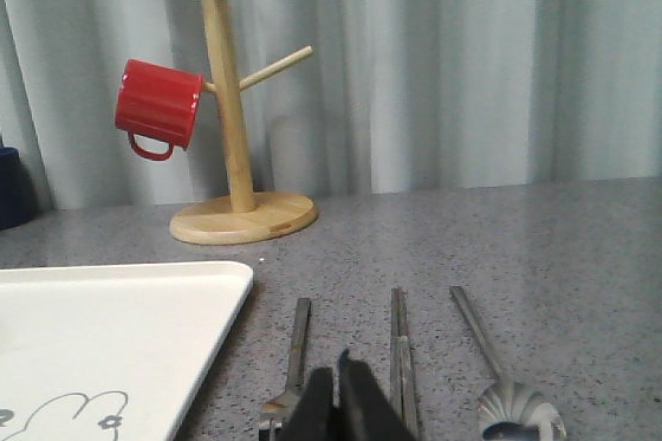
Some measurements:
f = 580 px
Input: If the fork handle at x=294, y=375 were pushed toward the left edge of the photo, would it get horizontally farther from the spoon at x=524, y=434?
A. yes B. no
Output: A
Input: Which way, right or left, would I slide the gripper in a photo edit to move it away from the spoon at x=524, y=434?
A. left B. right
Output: A
